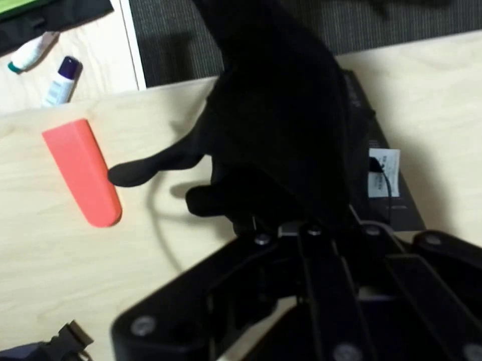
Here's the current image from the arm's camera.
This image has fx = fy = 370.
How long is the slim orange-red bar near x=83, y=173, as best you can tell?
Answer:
4.2 in
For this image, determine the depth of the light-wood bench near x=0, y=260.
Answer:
16.0 in
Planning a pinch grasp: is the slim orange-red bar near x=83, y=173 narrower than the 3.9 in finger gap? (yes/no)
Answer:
yes
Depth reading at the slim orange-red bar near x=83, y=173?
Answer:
14.0 in
